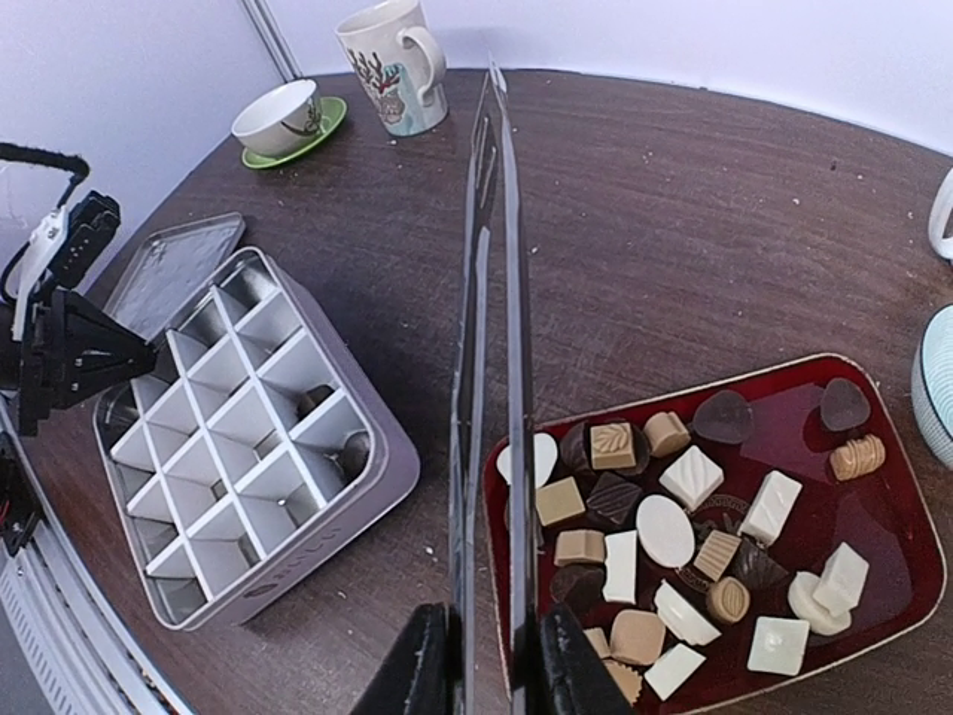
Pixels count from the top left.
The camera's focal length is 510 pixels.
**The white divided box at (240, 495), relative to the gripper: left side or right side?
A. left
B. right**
A.

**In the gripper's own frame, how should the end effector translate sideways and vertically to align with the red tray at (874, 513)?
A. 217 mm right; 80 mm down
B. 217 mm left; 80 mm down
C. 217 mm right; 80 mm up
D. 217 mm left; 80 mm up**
A.

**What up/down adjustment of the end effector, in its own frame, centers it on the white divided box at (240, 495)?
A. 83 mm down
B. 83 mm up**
A.

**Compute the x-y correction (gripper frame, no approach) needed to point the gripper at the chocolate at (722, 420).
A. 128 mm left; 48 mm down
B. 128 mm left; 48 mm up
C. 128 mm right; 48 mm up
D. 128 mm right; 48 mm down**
D.

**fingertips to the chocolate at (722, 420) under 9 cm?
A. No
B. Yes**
A.

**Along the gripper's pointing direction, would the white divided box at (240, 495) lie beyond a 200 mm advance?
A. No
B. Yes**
A.

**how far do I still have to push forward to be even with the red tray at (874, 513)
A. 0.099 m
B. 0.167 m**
A.

